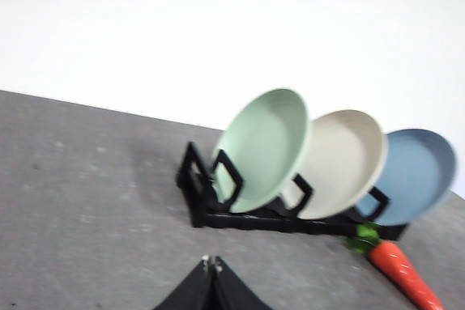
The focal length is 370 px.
Which direction and how far sideways to align the fingertips with the green plate seen at (266, 147)? Roughly is fine.
0.08 m right.
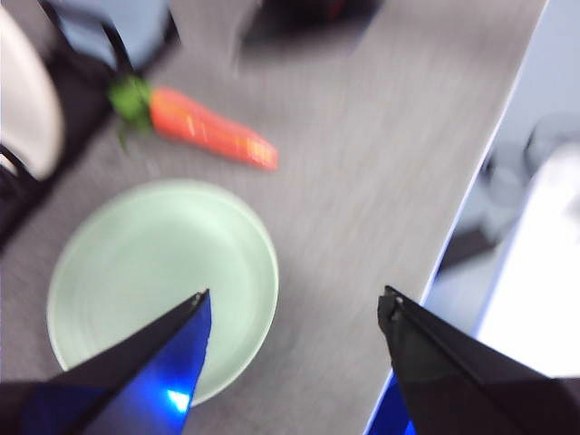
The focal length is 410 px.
Which direction and how far sideways to align the fingertips with the carrot seen at (213, 135)? Roughly is fine.
0.08 m left.
